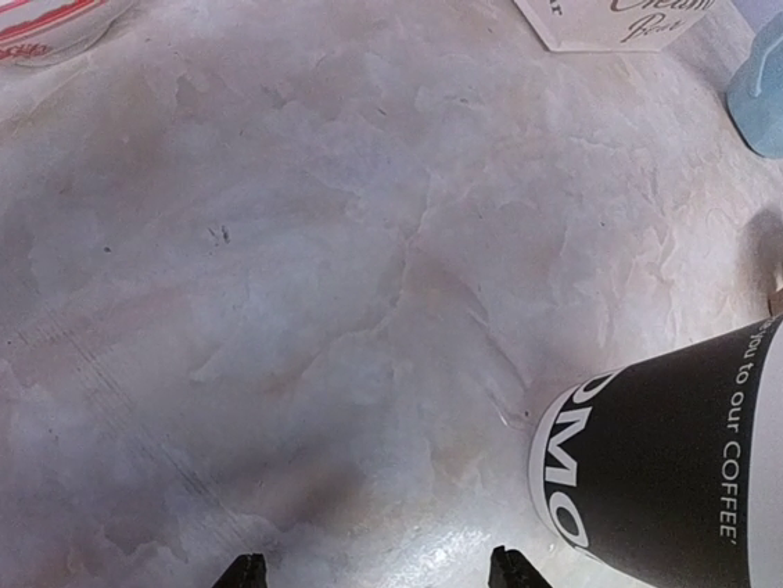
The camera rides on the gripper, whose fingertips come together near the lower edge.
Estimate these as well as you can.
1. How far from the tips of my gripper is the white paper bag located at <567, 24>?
231mm.
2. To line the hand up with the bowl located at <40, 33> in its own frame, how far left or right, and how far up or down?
Left 94mm, up 120mm.
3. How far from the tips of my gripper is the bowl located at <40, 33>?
164mm.
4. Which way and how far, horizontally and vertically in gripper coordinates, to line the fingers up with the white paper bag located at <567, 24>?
Right 90mm, up 135mm.
